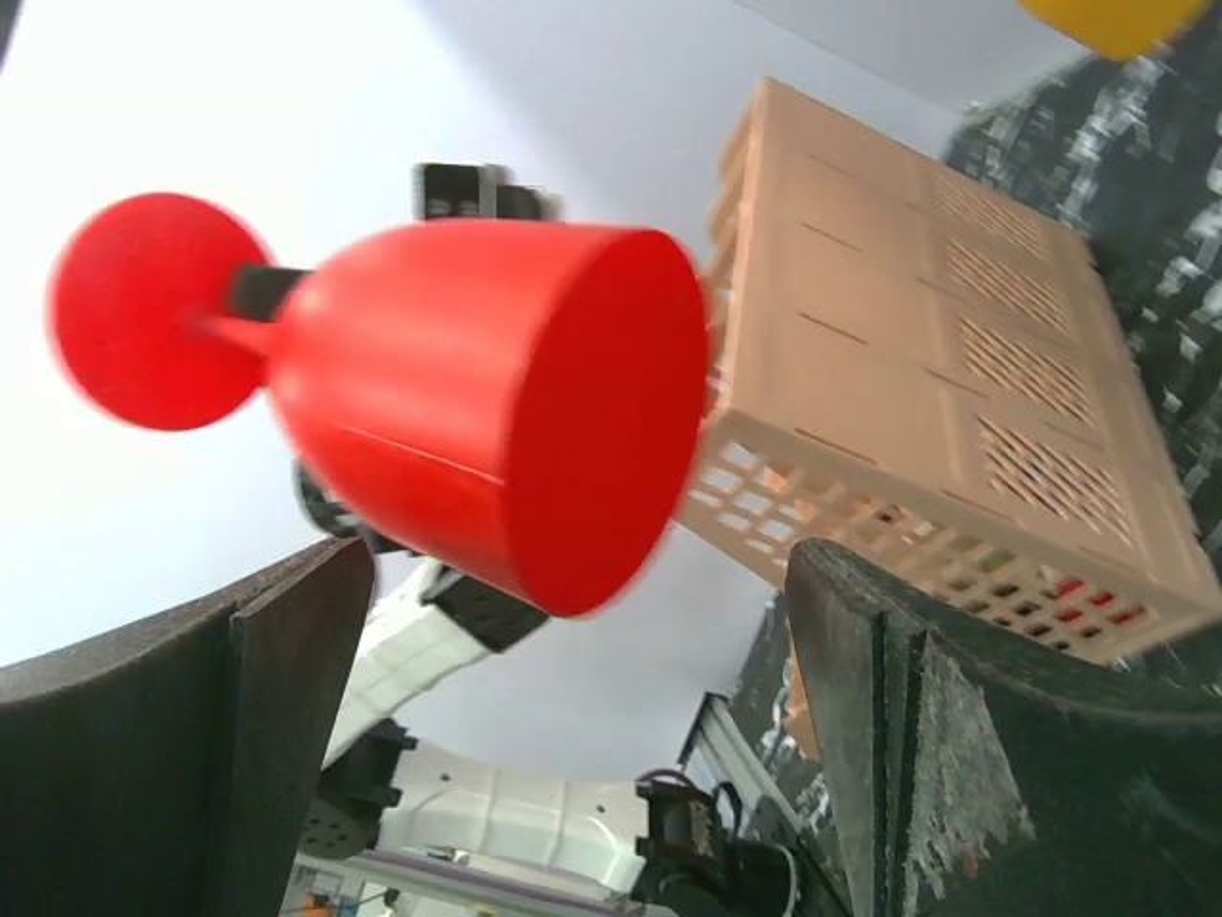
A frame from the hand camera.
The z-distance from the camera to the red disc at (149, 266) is 0.226 meters.
